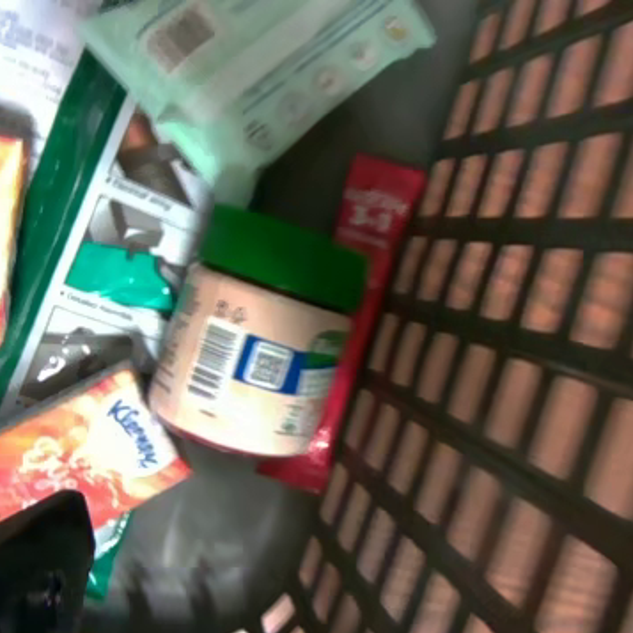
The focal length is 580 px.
1. From the camera, which is not to the right of the other, the red packet near (385, 185) or the green-lidded jar? Return JSON.
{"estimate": "the green-lidded jar"}
2. If you stuck a marker halfway between the red packet near (385, 185) and the green-lidded jar, which side of the marker would the green-lidded jar be on, right or left? Return JSON.
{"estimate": "left"}
